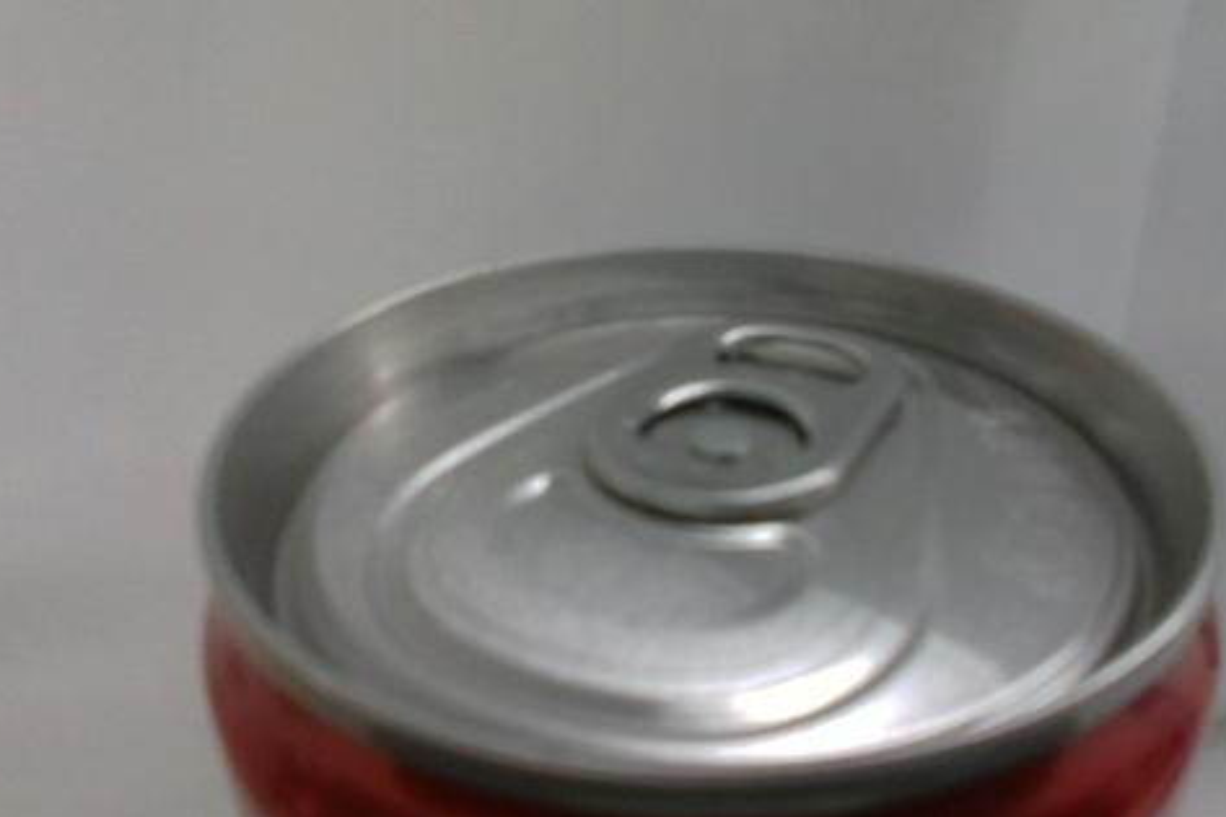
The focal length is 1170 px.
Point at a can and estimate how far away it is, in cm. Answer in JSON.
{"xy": [714, 543], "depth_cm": 16.9}
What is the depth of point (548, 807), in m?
0.143
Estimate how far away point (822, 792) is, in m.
0.152
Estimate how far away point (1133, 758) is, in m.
0.203
